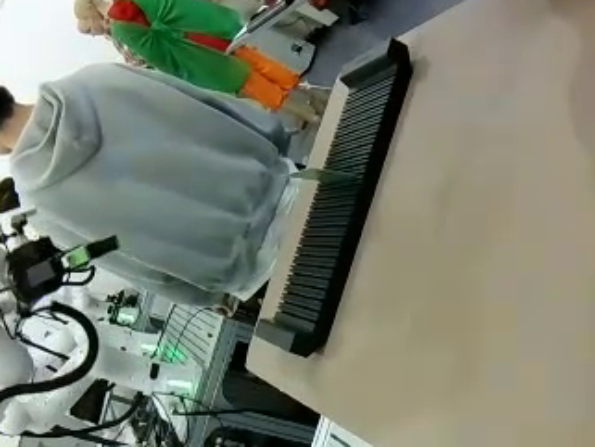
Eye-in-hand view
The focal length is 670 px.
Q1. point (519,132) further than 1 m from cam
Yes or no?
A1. No.

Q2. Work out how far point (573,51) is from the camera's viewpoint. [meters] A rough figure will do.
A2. Looks like 0.61 m.

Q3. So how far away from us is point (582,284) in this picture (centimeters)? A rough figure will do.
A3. I'd say 50 cm.

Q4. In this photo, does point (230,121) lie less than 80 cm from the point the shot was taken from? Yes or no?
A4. No.

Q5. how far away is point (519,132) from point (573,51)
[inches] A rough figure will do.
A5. The distance is about 4 in.

